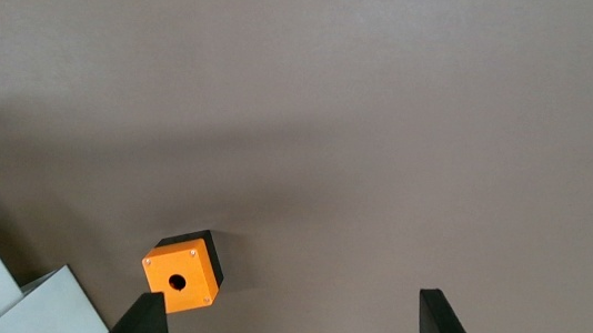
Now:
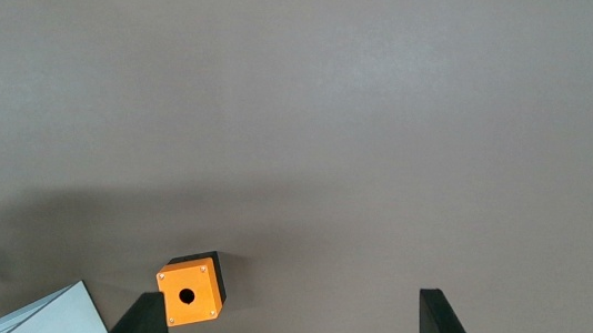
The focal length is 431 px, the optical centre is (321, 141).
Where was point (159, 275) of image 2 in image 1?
[145, 261]
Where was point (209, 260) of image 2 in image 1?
[200, 241]
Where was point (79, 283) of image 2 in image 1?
[64, 268]
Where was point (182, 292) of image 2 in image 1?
[172, 278]
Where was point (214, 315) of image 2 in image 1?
[209, 301]
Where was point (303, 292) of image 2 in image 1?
[307, 271]
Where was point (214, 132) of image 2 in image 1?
[197, 97]
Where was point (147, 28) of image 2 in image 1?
out of view
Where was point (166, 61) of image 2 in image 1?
[134, 16]
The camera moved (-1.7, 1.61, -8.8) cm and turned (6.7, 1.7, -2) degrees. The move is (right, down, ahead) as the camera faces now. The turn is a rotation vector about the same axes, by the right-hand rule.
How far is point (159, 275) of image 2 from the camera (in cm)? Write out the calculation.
In image 1: (145, 261)
Lens distortion: small
Without the rotation = (145, 261) rotated by (-6.7, -1.7, 2) degrees = (117, 312)
Disparity in x = 117 - 159 = -42 px
Pixels from centre = 117 - 321 = -204 px
Depth = (focal length * move right - pixels from centre * move ahead) / disparity = (431 * (-1.7) - (-204) * (-8.8)) / (-42) = (-732.7 - 1795.2) / (-42) = -2527.9 / (-42) = 60.2 cm
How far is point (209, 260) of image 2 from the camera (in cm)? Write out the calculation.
In image 1: (200, 241)
Lens distortion: small
Without the rotation = (200, 241) rotated by (-6.7, -1.7, 2) degrees = (177, 292)
Disparity in x = 177 - 209 = -32 px
Pixels from centre = 177 - 321 = -144 px
Depth = (focal length * move right - pixels from centre * move ahead) / disparity = (431 * (-1.7) - (-144) * (-8.8)) / (-32) = (-732.7 - 1267.2) / (-32) = -1999.9 / (-32) = 62.5 cm
